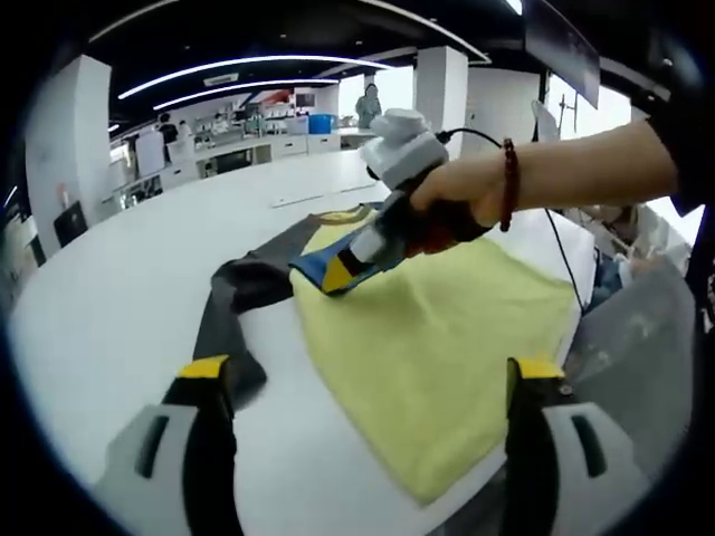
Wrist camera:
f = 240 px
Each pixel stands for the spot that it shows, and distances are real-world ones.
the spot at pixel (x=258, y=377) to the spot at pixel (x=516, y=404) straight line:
8 inches
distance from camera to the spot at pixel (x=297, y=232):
15 inches
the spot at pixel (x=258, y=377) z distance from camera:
7 inches
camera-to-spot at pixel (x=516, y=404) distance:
3 inches
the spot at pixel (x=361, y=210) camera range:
18 inches
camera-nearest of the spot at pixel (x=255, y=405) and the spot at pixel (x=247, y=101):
the spot at pixel (x=255, y=405)
